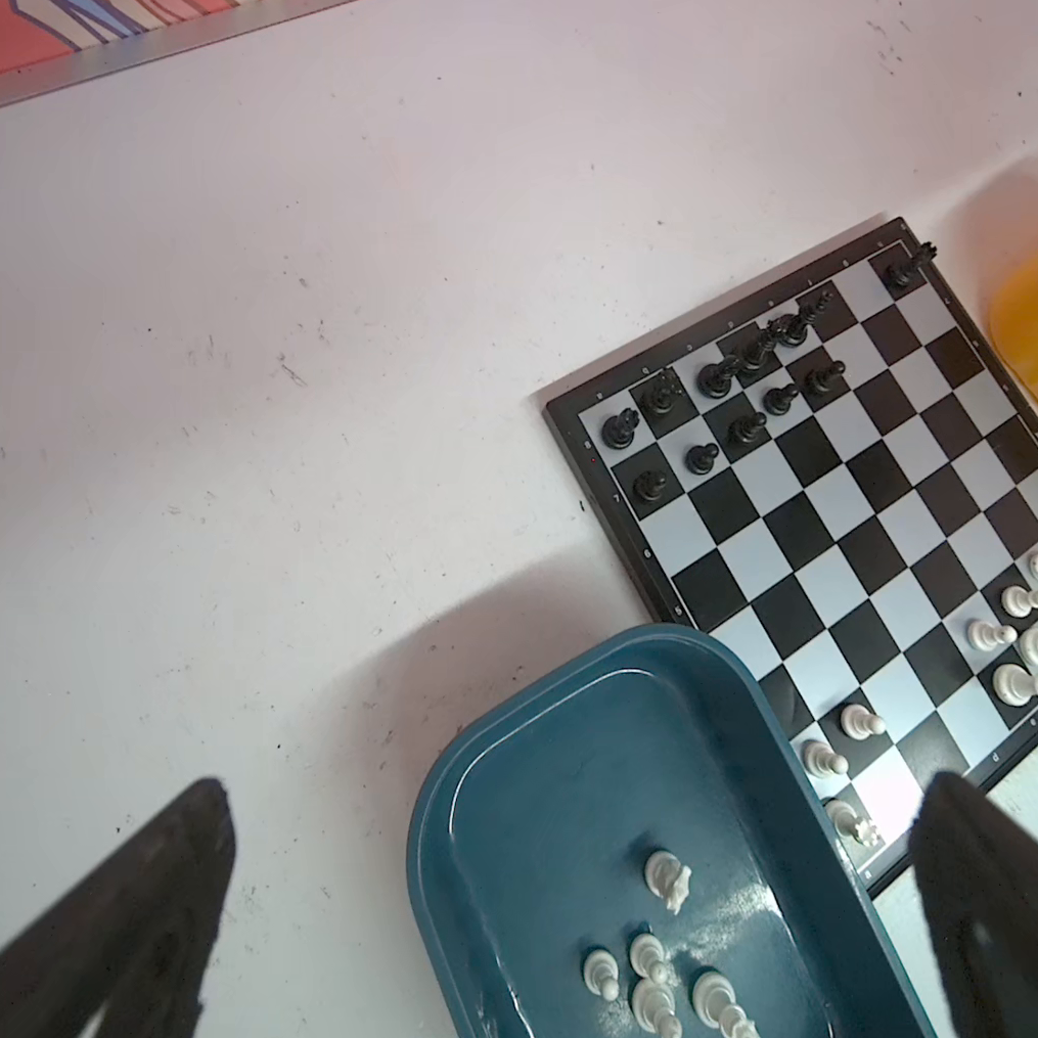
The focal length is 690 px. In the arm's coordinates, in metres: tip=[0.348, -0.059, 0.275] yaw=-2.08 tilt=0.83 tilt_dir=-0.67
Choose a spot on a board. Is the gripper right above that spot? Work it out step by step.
Board: at (859, 530)
Spot straight below the gripper: (476, 744)
Offset right in the image ≈ 0.217 m
Offset up in the image ≈ 0.099 m
Image right, in the arm's axes = (cos(yaw), sin(yaw)) = (cos(-2.08), sin(-2.08)) = (-0.487, -0.873)
Image up, in the arm's axes = (-sin(yaw), cos(yaw)) = (0.873, -0.487)
Move = offset right · image right + offset up · image up = 0.217 · (-0.487, -0.873) + 0.099 · (0.873, -0.487) = (-0.019, -0.238) m
Goal = tip + move = (0.348, -0.059) + (-0.019, -0.238) = (0.329, -0.297) m
Length of the move = √((-0.019)² + (-0.238)²) = 0.239 m
Lined up (within 0.02 m)? 0.239 ≥ 0.02, so no
